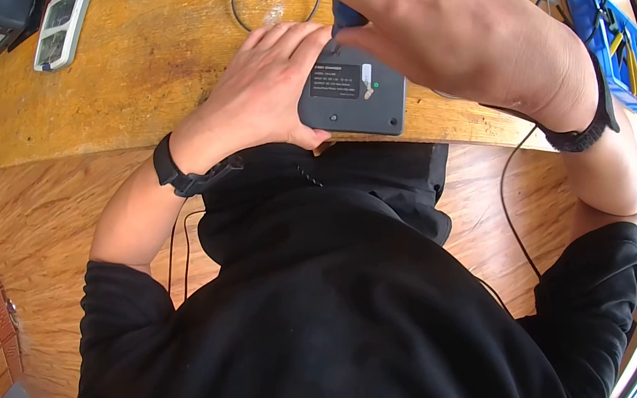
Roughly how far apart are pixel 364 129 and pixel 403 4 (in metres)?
0.210

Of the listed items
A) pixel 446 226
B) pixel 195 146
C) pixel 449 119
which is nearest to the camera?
pixel 195 146

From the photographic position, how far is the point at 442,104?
0.331 m

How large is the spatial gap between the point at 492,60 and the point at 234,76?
8.84 inches

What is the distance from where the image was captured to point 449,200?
1214mm

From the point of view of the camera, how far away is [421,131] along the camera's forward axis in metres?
0.337

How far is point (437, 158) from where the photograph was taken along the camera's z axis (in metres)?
0.494

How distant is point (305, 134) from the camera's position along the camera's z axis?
0.290 meters

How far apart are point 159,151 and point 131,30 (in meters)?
0.225

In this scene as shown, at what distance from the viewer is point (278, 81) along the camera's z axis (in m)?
0.240

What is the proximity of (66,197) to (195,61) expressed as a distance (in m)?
1.573

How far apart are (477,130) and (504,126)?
0.055 meters

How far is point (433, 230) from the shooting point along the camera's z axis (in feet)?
1.573

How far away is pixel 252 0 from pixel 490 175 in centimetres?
127.7

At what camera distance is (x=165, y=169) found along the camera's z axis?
0.782 ft

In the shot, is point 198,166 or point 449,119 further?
point 449,119

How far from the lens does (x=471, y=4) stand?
9.0cm

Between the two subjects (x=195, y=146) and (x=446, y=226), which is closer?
(x=195, y=146)

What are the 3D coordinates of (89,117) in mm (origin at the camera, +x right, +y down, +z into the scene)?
(-341, -121, 309)

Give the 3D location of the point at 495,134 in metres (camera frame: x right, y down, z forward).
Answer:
(0.255, -0.091, 0.343)

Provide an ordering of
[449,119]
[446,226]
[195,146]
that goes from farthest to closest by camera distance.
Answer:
[446,226]
[449,119]
[195,146]

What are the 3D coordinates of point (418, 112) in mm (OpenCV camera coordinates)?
(127, -108, 332)

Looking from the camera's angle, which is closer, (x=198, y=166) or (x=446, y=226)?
(x=198, y=166)
